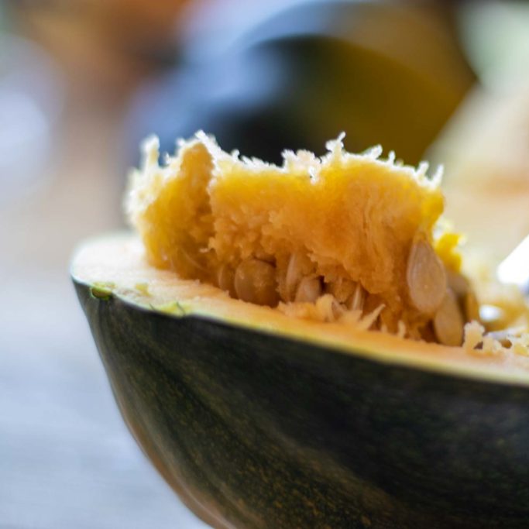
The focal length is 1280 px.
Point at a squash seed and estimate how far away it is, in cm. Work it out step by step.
Location: (425, 277)
Opposite edges: (420, 238), (430, 314)
Apparent size = √((430 - 420)² + (314 - 238)²) = 77 px
Real size ≈ 1.5 cm
Distance = focal length · real size / apparent size = 1280 · 1.5 / 77 = 24.9 cm
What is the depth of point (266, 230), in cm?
24.5
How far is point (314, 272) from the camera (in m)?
0.248
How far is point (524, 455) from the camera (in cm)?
23.2
